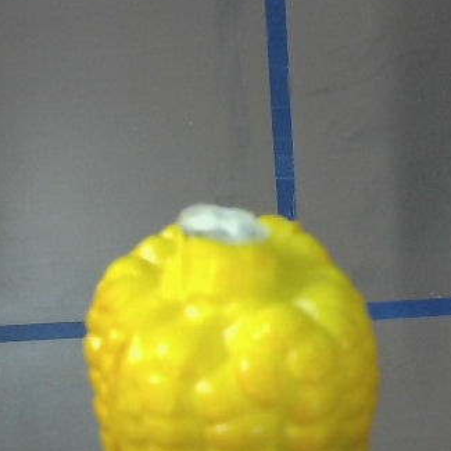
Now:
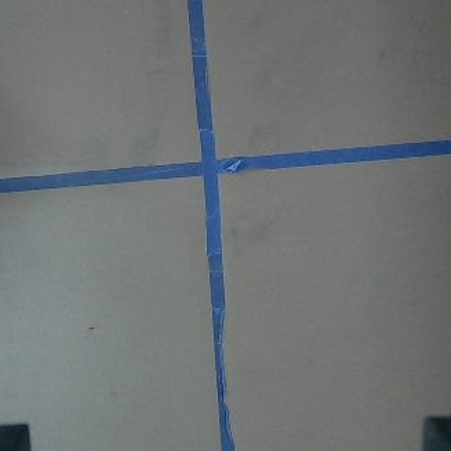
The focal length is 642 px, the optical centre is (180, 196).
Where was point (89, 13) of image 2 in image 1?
[142, 123]
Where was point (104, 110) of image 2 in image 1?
hidden
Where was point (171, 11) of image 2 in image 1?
[249, 121]
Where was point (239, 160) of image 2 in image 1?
hidden
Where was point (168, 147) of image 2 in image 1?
hidden
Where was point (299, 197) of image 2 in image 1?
[411, 355]
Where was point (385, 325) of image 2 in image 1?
out of view
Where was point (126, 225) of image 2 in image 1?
hidden
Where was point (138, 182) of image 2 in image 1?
hidden
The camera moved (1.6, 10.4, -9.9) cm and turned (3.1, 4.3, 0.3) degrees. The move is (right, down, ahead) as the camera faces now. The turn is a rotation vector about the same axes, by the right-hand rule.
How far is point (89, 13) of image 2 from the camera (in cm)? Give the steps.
Same point in image 1: (142, 123)
Lens distortion: small
Without the rotation = (142, 123) rotated by (-3.1, -4.3, -0.3) degrees = (93, 158)
Disparity in y = 158 - 13 = 145 px
Pixels from centre = 158 - 196 = -38 px
Depth = (focal length · move down - pixels from centre · move ahead) / disparity = (642 · 10.4 - (-38) · (-9.9)) / 145 = (6676.8 - 376.2) / 145 = 6300.6 / 145 = 43.5 cm
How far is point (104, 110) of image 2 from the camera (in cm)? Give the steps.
Same point in image 1: hidden, so can't triangulate
Depth by eye ≈ 44.1 cm
